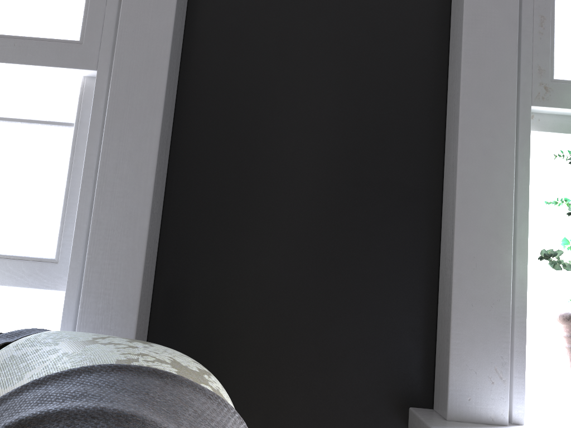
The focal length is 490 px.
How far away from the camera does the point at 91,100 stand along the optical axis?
1651 millimetres

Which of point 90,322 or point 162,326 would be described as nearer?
point 90,322

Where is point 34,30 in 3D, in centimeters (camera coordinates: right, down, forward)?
(-84, -65, 166)

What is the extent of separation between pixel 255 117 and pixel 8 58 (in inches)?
32.5

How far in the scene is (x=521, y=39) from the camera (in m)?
1.62

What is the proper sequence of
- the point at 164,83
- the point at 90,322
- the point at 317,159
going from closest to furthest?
1. the point at 90,322
2. the point at 164,83
3. the point at 317,159

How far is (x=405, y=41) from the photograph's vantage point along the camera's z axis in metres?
1.74

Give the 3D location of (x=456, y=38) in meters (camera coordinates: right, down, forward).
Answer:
(0.57, -0.62, 1.66)

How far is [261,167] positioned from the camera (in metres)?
1.68

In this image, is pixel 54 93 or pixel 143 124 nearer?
pixel 143 124

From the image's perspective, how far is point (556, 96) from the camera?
160cm

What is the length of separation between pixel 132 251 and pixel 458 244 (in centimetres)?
99

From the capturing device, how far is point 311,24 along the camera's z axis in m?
1.75

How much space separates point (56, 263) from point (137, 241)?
0.30 metres

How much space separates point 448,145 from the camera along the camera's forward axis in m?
1.64

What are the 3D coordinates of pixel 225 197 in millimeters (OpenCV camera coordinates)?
(-202, -91, 1665)

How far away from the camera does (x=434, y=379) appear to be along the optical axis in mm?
1585

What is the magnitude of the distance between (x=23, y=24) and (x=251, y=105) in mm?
806

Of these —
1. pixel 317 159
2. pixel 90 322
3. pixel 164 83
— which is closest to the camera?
pixel 90 322

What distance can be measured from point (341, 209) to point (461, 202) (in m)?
0.38

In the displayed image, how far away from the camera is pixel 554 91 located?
5.24 ft

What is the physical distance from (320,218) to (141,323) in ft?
2.17
